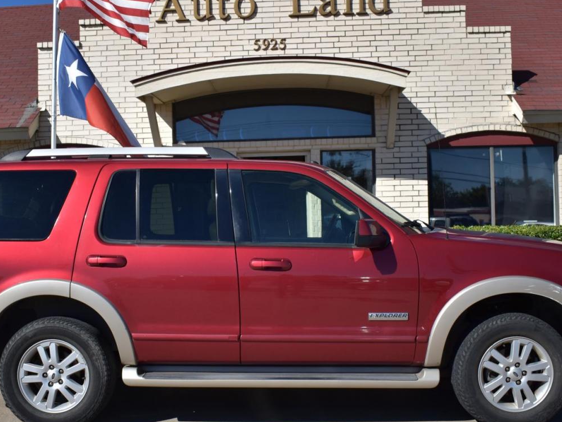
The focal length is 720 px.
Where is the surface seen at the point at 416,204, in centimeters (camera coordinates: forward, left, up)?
(1076, -200, 9)

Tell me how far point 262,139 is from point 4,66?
492cm

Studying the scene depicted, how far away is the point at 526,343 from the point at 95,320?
305 cm

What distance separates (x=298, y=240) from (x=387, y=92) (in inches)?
230

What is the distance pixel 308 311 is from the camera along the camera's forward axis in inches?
195

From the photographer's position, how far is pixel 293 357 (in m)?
4.99

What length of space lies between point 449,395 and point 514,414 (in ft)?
3.62

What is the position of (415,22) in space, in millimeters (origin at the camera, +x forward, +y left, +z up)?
(11048, -2023, 2847)

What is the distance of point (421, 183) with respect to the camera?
35.4 ft

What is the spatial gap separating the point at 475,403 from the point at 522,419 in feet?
1.16

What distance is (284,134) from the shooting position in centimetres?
1094

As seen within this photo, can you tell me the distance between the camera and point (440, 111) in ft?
35.9

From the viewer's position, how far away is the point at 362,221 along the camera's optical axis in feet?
16.2

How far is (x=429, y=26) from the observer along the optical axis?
435 inches

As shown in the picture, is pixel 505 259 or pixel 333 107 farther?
pixel 333 107

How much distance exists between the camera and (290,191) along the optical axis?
5255 millimetres

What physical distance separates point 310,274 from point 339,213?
0.53 metres

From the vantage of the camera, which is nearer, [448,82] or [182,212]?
[182,212]

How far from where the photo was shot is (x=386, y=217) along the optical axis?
516cm

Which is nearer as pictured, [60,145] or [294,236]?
[294,236]

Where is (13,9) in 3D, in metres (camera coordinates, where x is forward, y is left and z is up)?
(14.77, 5.62, 4.23)
